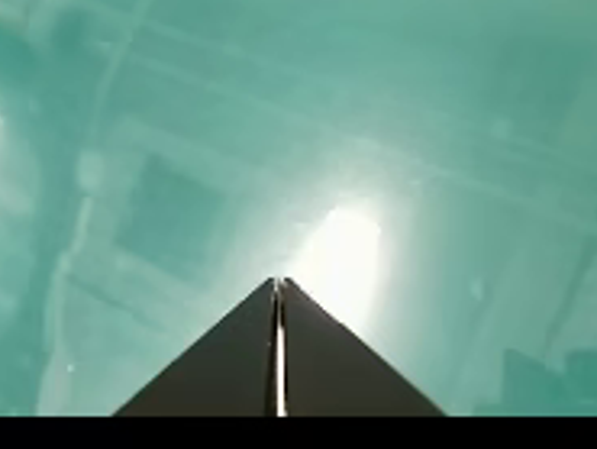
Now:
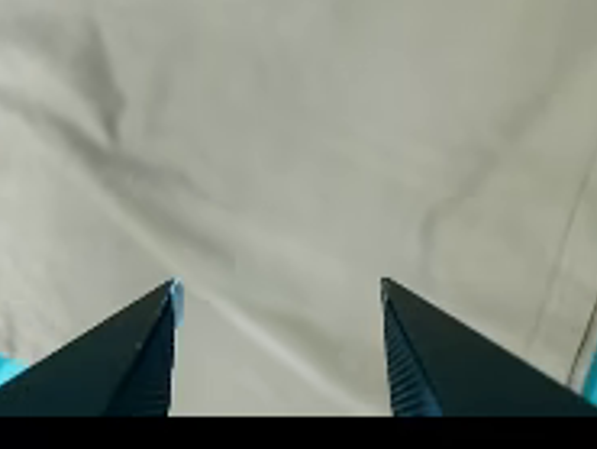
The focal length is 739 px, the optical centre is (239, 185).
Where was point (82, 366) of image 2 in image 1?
on the gripper
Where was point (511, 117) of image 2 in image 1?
out of view
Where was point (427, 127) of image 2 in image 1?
out of view
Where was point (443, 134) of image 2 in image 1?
out of view
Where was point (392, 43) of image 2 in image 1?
out of view
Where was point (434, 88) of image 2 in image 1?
out of view
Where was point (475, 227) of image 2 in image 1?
out of view
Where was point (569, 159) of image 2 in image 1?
out of view
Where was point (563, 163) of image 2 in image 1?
out of view
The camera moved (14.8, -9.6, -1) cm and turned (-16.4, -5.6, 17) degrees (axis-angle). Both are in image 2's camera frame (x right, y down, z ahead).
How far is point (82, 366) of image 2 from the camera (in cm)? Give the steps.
Match in image 1: it moves with the camera, so can't triangulate
Depth ≈ 12.0 cm
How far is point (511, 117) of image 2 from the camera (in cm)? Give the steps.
Match in image 1: out of view, so can't triangulate
Depth ≈ 31.5 cm
